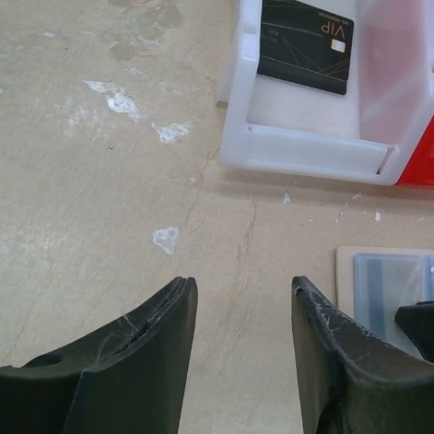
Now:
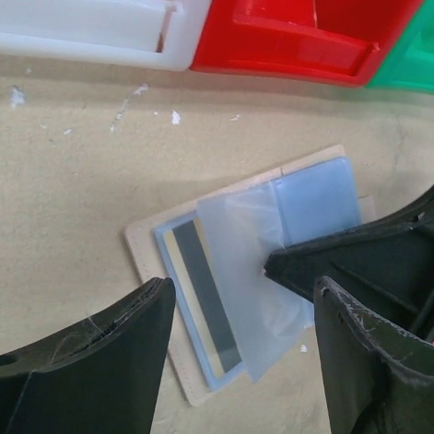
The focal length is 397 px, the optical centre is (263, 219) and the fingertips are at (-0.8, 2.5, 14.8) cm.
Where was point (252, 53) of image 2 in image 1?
out of view
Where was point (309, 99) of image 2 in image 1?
out of view
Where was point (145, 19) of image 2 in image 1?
[373, 155]
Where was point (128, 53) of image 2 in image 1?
[357, 174]
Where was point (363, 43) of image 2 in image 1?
out of view
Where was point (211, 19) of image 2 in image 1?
[415, 154]
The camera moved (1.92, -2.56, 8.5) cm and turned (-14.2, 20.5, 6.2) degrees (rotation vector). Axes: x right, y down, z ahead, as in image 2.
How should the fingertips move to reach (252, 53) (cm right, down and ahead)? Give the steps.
Match in image 1: out of view, so can't triangulate
Depth by eye ≈ 18.7 cm
Right of the camera = (x - centre x) · depth / focal length = (252 - 263) · 18.7 / 397 = -0.5 cm
Down from the camera = (y - centre y) · depth / focal length = (53 - 219) · 18.7 / 397 = -7.8 cm
From the fingertips = (right, down, depth) - fingertips = (-0.5, -7.8, 18.7) - (-0.8, 2.5, 14.8) = (0.3, -10.3, 3.9) cm
Would the fingertips close on that exact spot? no
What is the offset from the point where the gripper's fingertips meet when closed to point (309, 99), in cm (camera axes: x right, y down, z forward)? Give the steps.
Match in image 1: out of view, so can't triangulate
Depth by eye ≈ 26.0 cm
Right of the camera = (x - centre x) · depth / focal length = (309 - 263) · 26.0 / 397 = 3.0 cm
Down from the camera = (y - centre y) · depth / focal length = (99 - 219) · 26.0 / 397 = -7.9 cm
From the fingertips = (right, down, depth) - fingertips = (3.0, -7.9, 26.0) - (-0.8, 2.5, 14.8) = (3.8, -10.4, 11.2) cm
Would the fingertips close on that exact spot? no
